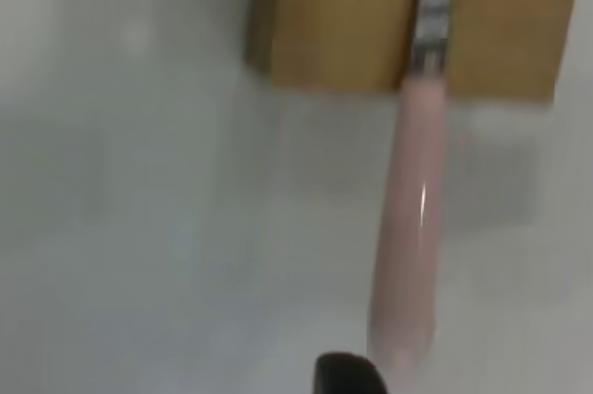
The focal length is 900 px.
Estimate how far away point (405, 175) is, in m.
0.191
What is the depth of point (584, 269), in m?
0.240
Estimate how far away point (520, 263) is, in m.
0.237
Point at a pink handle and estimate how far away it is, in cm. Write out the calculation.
Position in the image: (402, 327)
Edges: (383, 221), (438, 225)
Size in the image = √((438 - 383)² + (225 - 221)²) = 55 px
True size ≈ 1.2 cm
Distance from the camera = focal length × true size / size in the image = 900 × 1.2 / 55 = 19.6 cm
